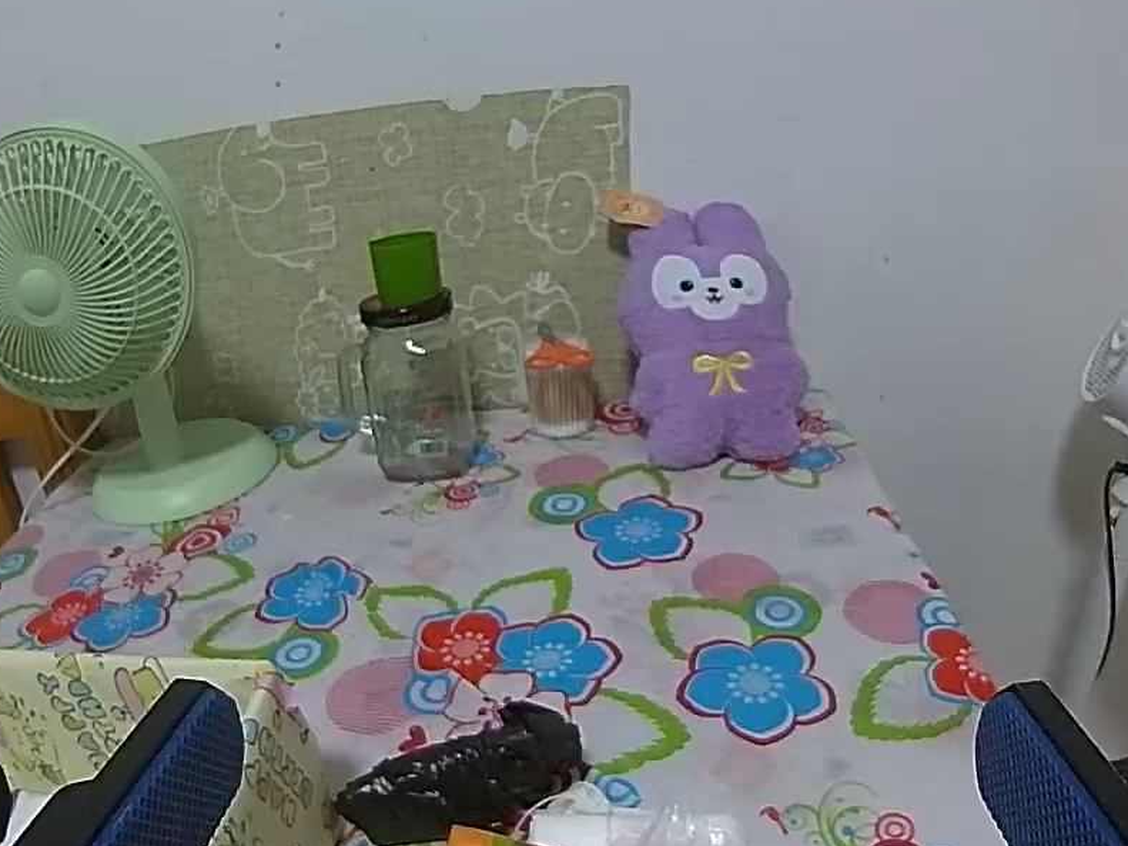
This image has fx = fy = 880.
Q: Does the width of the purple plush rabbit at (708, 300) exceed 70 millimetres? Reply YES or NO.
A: YES.
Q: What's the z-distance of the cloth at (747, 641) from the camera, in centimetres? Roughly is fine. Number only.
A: 48
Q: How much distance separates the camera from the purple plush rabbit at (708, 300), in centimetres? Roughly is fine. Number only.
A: 68
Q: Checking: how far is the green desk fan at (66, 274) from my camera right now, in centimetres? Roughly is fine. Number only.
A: 52
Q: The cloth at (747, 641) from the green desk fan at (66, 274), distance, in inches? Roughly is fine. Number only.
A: 20
